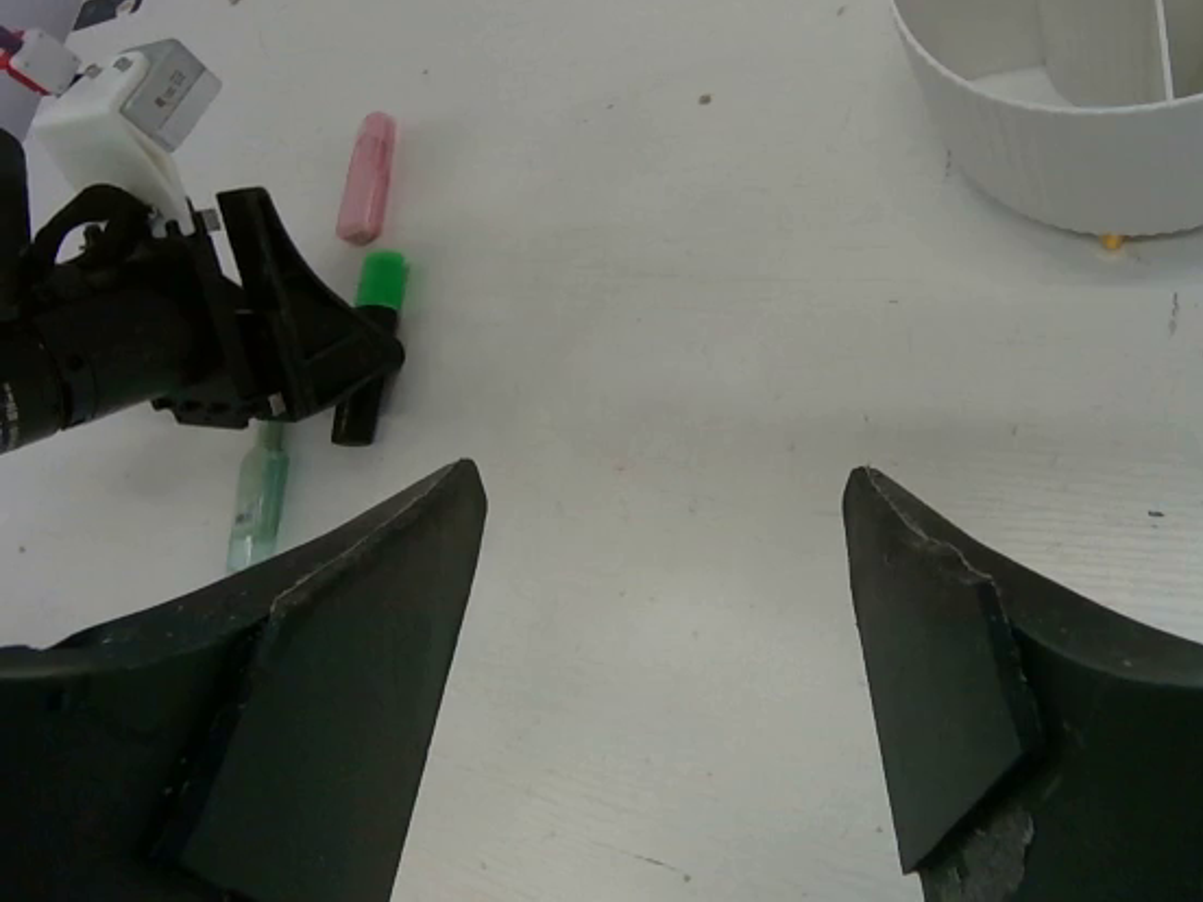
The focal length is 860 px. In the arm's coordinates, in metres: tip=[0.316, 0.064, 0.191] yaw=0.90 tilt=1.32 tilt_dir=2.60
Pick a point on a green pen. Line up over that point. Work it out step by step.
Green pen: at (258, 500)
Where the gripper would land: (906, 617)
Error right in the image ≈ -0.330 m
Error up in the image ≈ 0.076 m
Image right, in the arm's axes = (cos(yaw), sin(yaw)) = (cos(0.90), sin(0.90)) = (0.622, 0.783)
Image up, in the arm's axes = (-sin(yaw), cos(yaw)) = (-0.783, 0.622)
Move = error right × image right + error up × image up = -0.330 × (0.622, 0.783) + 0.076 × (-0.783, 0.622) = (-0.265, -0.211) m
New position = tip + move = (0.316, 0.064) + (-0.265, -0.211) = (0.051, -0.147) m
Length of the move = √((-0.265)² + (-0.211)²) = 0.339 m
Lined up already (within 0.02 m)? 0.339 ≥ 0.02, so no
